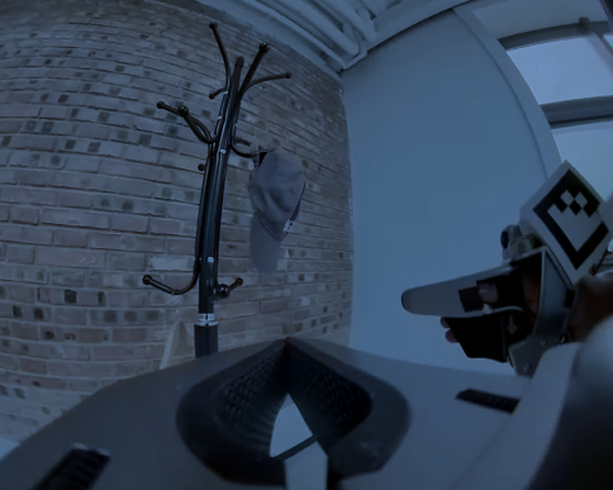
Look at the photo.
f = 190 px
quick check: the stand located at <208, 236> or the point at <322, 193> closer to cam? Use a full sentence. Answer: For the stand located at <208, 236> versus the point at <322, 193>, closer to the camera is the stand located at <208, 236>.
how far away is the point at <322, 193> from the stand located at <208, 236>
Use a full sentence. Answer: From the stand located at <208, 236> to the point at <322, 193> it is 822 millimetres.
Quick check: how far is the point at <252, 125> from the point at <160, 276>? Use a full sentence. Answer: The point at <252, 125> and the point at <160, 276> sit about 754 millimetres from each other.
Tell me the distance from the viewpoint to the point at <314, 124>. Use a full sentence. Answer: The range from the camera to the point at <314, 124> is 1094 millimetres.
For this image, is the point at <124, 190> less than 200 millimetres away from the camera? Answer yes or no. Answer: No
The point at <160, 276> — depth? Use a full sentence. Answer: The estimated depth of the point at <160, 276> from the camera is 523 millimetres.
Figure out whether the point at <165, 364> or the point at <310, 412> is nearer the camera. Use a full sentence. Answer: The point at <310, 412> and the point at <165, 364> differ in depth, and the closer of them is the point at <310, 412>.
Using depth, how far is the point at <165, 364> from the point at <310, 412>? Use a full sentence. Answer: In the real scene, the point at <165, 364> and the point at <310, 412> are separated by 354 millimetres, point to point.
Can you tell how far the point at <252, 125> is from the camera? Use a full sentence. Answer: In this image, the depth of the point at <252, 125> is roughly 787 millimetres.
